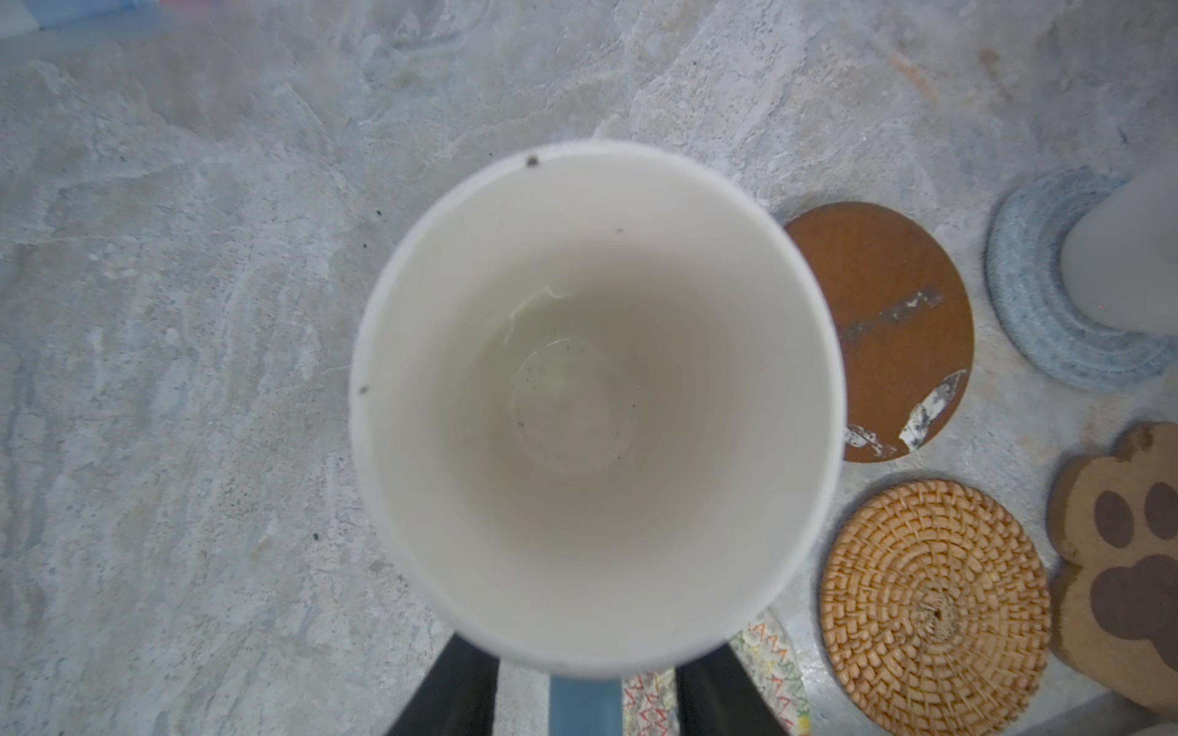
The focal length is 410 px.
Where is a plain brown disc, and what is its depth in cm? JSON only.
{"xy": [889, 279], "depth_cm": 18.6}
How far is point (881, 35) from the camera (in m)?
0.21
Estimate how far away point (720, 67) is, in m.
0.20
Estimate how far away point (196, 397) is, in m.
0.17
